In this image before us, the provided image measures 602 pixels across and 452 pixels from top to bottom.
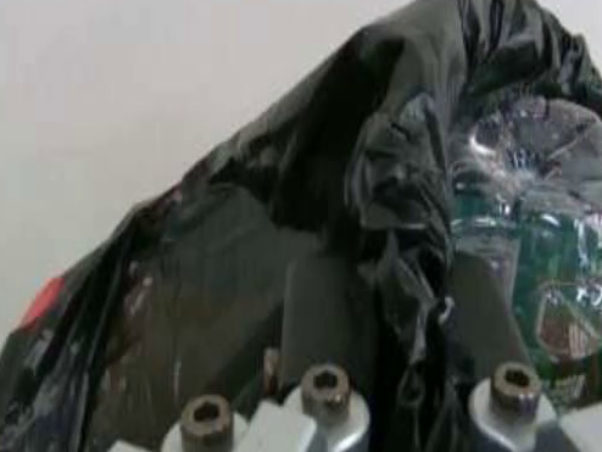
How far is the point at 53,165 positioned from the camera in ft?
1.355

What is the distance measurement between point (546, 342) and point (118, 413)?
0.102 meters

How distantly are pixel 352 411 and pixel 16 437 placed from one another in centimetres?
8.5

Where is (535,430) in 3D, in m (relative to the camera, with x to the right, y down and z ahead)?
(0.035, 0.023, 0.087)

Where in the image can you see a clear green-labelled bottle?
[556,239]

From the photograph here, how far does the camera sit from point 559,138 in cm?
14.5

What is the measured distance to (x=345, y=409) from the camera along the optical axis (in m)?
0.093

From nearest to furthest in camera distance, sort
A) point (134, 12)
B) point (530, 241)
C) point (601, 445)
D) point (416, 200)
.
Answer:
point (601, 445), point (416, 200), point (530, 241), point (134, 12)

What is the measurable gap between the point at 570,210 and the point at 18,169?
37.5 centimetres

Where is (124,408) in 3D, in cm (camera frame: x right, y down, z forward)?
(-4.1, 3.2, 13.8)

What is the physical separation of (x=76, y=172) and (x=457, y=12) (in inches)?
13.21

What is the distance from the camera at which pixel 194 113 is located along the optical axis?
0.404 m

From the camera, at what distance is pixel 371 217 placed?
11.6 centimetres

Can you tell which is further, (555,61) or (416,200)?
(555,61)

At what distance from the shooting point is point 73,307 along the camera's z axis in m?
0.149

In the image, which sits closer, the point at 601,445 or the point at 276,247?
the point at 601,445

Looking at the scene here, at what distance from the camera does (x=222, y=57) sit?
15.19 inches

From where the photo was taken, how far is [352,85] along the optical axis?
0.143 metres
